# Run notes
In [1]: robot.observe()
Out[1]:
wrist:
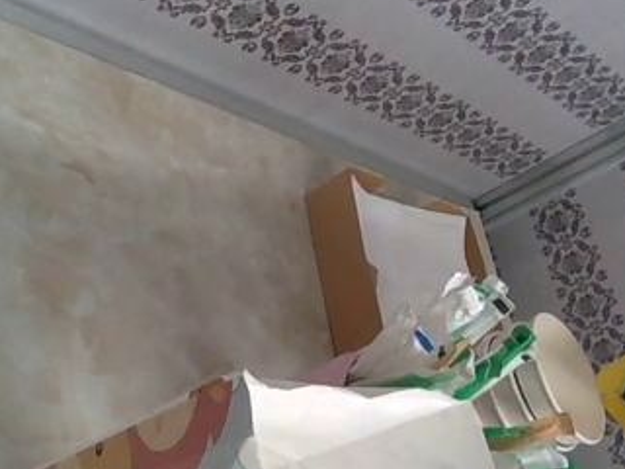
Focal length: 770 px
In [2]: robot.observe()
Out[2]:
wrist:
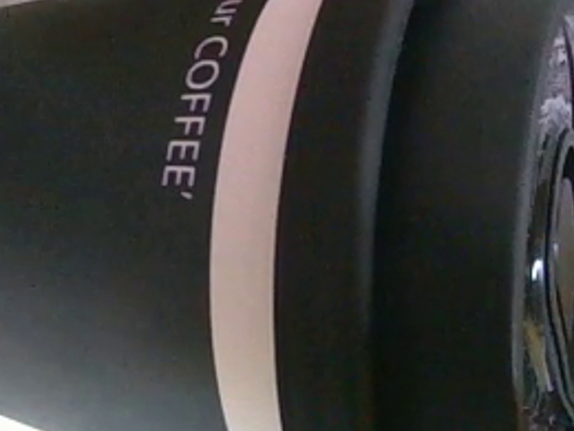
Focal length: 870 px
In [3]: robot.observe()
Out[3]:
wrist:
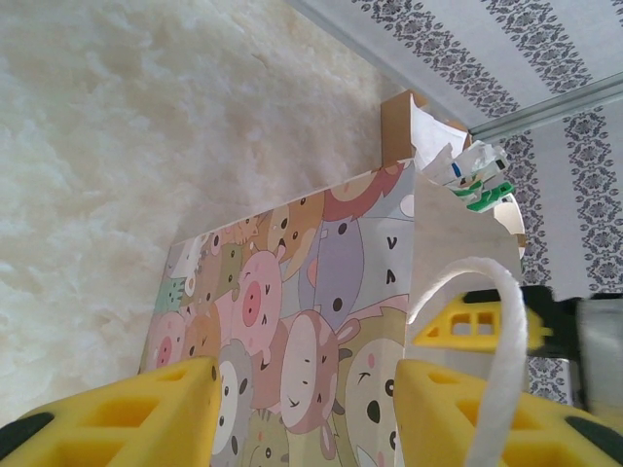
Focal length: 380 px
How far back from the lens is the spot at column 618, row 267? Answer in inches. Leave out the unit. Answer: 27.5
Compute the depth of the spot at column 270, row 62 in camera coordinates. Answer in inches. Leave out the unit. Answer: 19.4
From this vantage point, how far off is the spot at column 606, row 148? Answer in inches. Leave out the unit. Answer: 29.3
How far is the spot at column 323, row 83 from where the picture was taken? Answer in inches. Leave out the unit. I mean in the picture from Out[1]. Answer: 30.6
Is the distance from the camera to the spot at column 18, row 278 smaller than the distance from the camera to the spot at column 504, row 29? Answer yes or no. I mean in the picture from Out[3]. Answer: yes
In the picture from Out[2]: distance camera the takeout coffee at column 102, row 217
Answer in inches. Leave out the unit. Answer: 3.8
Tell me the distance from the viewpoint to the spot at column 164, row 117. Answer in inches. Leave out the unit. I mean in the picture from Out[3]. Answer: 15.0
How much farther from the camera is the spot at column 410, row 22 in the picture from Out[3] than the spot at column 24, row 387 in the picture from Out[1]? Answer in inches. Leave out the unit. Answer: 6.7
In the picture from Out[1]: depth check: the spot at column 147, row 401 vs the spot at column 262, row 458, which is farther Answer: spot at column 147, row 401
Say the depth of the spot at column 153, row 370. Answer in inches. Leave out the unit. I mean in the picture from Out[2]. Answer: 3.8
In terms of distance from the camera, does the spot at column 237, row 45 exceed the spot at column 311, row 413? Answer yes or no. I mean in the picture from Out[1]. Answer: yes
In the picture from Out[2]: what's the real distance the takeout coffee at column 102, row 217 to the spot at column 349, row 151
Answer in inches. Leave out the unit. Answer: 1.2
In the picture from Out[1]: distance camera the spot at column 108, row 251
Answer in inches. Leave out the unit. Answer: 21.3
